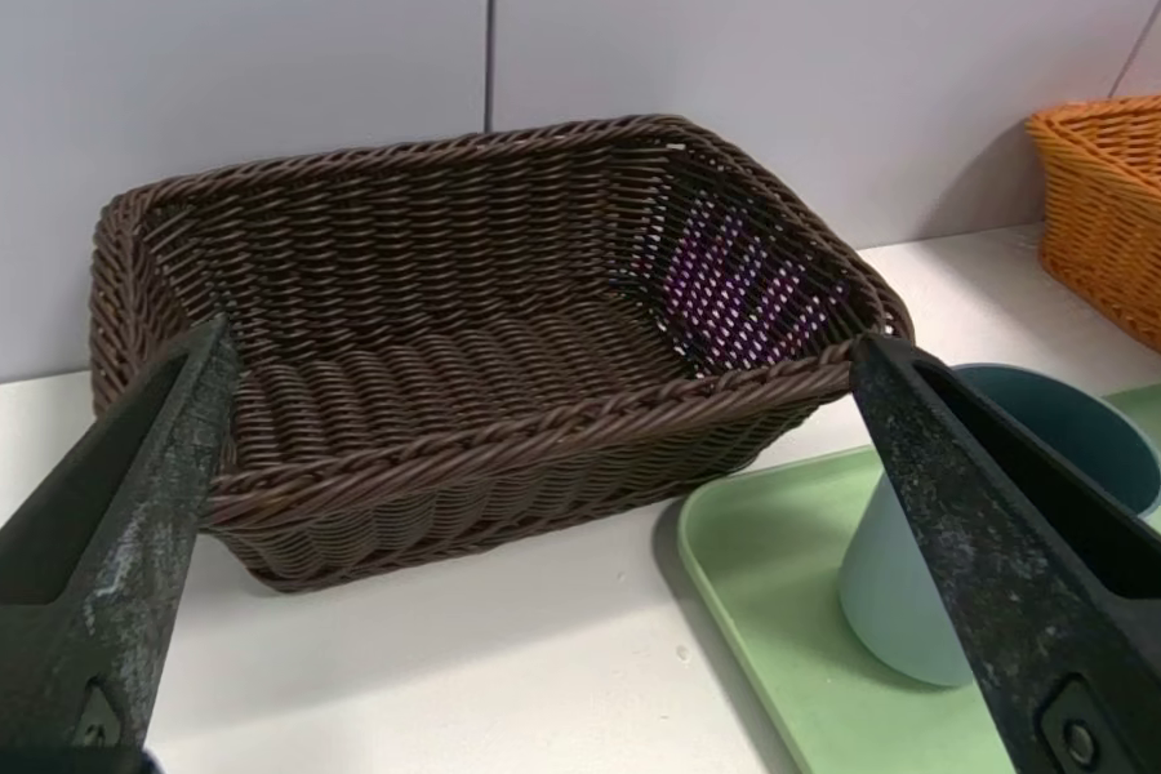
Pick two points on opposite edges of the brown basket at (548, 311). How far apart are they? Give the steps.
True span ≈ 18.9 cm
Edges: (457, 139), (536, 533)
Span in pixels = √((536 − 457)² + (533 − 139)²) = 402 px
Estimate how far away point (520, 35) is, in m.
0.381
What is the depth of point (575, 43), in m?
0.391
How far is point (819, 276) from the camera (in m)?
0.352
